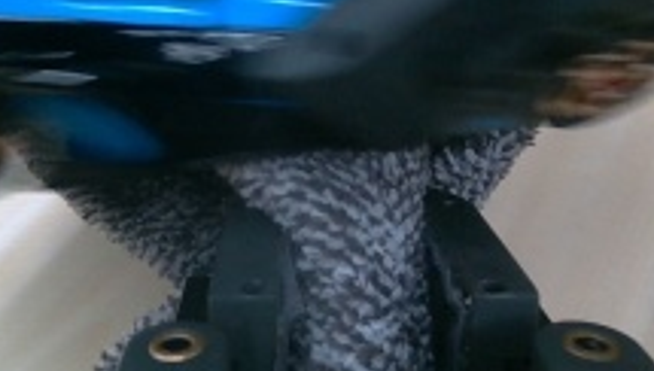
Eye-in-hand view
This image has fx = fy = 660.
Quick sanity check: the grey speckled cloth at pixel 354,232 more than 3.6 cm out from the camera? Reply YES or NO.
YES.
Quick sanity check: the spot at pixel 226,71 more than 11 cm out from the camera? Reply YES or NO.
NO.
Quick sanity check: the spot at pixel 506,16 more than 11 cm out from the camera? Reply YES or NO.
NO.
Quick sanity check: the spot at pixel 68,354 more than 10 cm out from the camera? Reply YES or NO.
YES.
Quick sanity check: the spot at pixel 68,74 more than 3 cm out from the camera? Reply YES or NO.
YES.
